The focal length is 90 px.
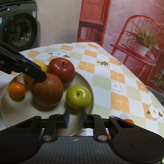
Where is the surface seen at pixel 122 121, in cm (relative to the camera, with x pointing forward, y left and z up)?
(7.9, -3.9, -3.7)

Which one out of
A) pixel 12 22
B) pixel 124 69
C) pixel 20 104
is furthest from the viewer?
pixel 12 22

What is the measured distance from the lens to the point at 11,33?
2.448 feet

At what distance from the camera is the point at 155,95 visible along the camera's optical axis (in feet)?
2.740

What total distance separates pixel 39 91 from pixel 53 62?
0.081 meters

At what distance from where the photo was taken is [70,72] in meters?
0.196

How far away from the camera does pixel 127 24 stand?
544 mm

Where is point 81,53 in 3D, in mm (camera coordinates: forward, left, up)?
(381, 2, 117)

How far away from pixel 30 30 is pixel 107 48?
0.897m

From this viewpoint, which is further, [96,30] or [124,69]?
[96,30]

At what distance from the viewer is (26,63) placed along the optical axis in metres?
0.118

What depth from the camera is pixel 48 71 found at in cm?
19.9

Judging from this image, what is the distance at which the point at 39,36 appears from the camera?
1.104 meters

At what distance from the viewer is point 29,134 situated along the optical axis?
0.167ft

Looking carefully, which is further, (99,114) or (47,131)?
(99,114)

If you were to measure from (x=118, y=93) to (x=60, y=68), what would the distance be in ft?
0.552

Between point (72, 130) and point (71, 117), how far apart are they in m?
0.032
